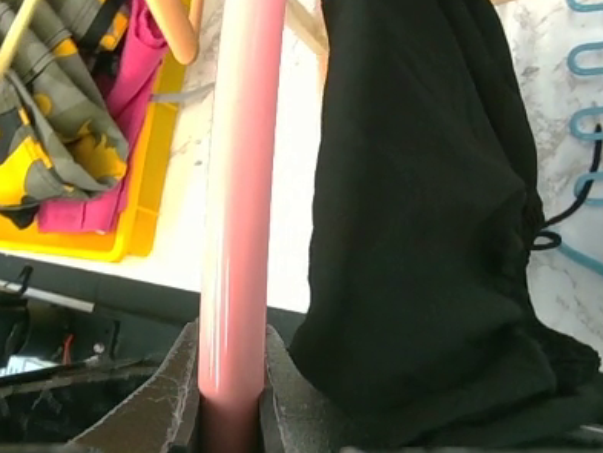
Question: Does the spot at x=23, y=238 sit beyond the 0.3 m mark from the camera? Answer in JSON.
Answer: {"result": true}

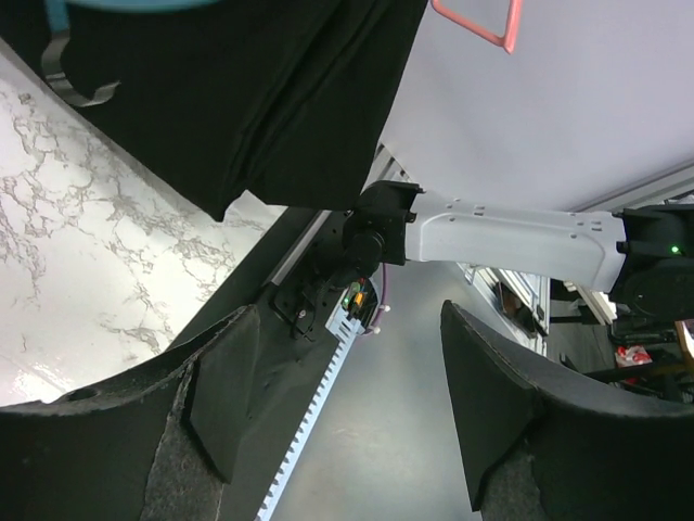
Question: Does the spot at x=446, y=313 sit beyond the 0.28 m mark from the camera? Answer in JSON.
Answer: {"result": false}

